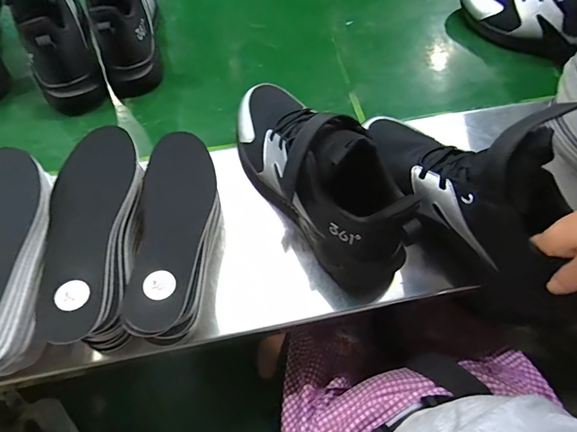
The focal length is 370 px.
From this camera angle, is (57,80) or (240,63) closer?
(57,80)

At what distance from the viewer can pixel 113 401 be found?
929 millimetres

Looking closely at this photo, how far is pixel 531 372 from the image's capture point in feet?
1.576

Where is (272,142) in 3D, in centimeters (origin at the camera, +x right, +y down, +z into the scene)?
(-1.9, -8.0, 40.9)

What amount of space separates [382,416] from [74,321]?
1.013ft

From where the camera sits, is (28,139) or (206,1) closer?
(28,139)

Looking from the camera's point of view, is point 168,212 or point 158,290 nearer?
point 158,290

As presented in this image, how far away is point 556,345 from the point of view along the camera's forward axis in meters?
0.770

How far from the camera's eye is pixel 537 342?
783mm

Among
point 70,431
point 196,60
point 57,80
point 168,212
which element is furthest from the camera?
point 70,431

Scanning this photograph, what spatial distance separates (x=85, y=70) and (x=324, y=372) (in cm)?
51.7

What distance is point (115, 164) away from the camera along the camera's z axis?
0.378m

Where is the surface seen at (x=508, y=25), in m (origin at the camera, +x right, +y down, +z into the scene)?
(0.341, -0.297, 0.604)

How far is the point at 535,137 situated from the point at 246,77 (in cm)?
40.2

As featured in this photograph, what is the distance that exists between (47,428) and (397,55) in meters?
1.067

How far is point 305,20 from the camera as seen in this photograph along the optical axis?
637 millimetres

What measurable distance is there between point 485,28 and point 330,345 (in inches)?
21.72

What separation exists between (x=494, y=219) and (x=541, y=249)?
1.82 inches

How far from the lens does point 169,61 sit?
1.889ft

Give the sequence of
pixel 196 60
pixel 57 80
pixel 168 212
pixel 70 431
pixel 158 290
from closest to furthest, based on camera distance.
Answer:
pixel 158 290
pixel 168 212
pixel 57 80
pixel 196 60
pixel 70 431

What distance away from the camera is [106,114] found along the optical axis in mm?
535

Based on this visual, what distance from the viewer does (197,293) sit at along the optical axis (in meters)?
0.347

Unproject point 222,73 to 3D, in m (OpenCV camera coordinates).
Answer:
(-0.102, -0.217, 0.569)
